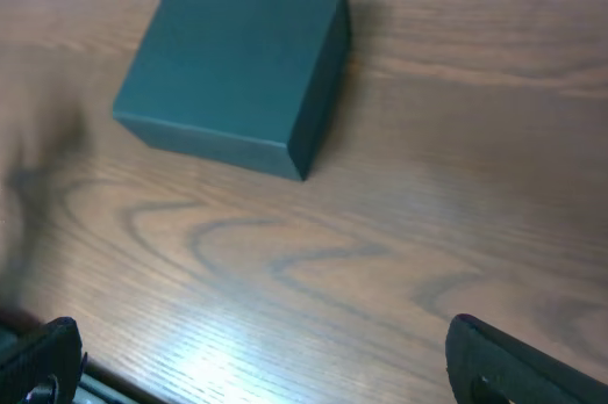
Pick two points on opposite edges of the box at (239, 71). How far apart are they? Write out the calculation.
Physical span ≈ 21.6 cm
Edges: (139, 48), (337, 94)
Apparent span = √((337 - 139)² + (94 - 48)²) = 203 px
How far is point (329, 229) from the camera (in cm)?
36.6
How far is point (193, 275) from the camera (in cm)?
39.7
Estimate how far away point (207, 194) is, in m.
0.420
